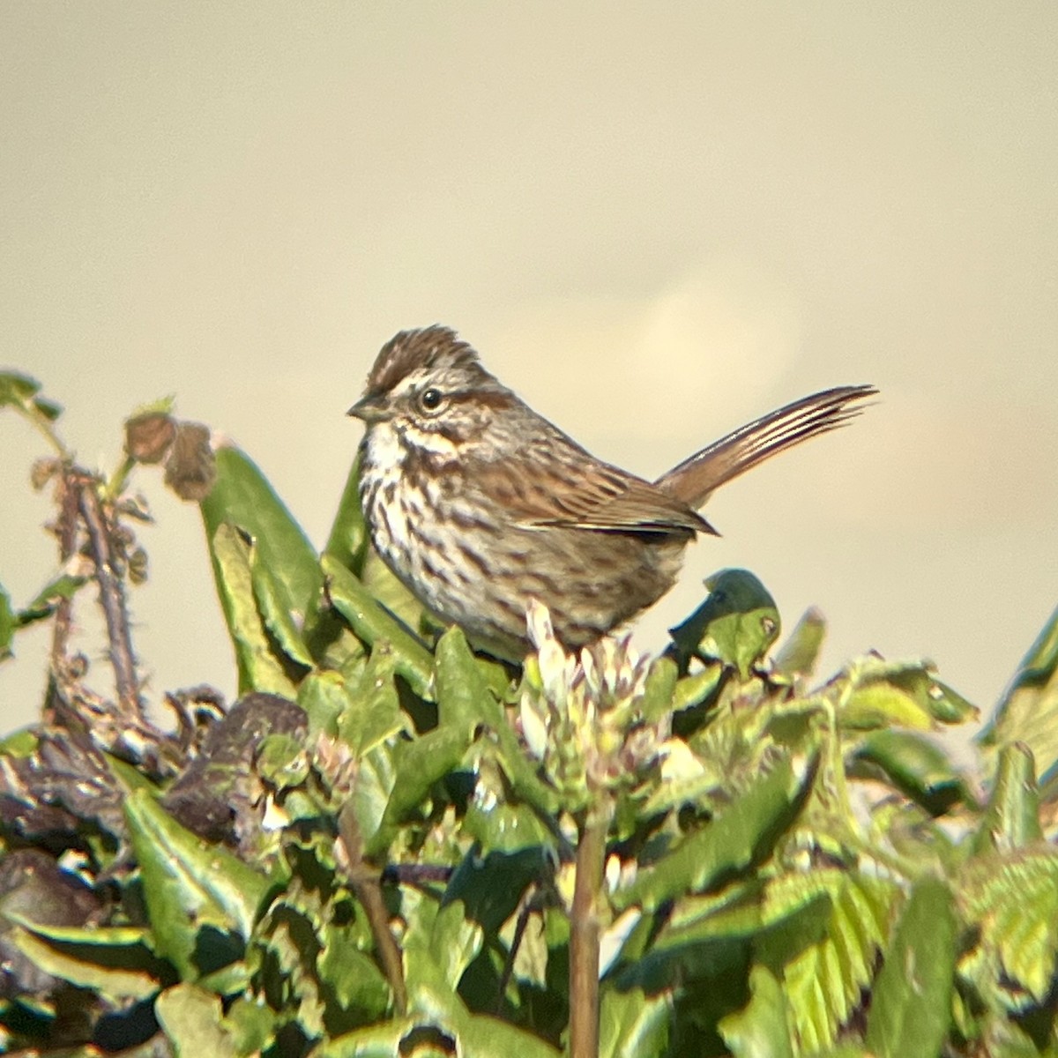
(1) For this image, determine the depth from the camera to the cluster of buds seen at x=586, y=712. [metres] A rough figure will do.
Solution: 0.61 metres
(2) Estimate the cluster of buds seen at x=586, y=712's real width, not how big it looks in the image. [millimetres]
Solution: 30 millimetres
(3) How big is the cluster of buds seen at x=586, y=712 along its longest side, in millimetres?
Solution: 47 millimetres
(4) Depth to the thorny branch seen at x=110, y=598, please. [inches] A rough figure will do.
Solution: 30 inches
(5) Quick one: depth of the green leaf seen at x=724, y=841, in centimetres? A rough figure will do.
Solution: 61 centimetres
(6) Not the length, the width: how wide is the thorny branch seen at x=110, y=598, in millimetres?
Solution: 7 millimetres
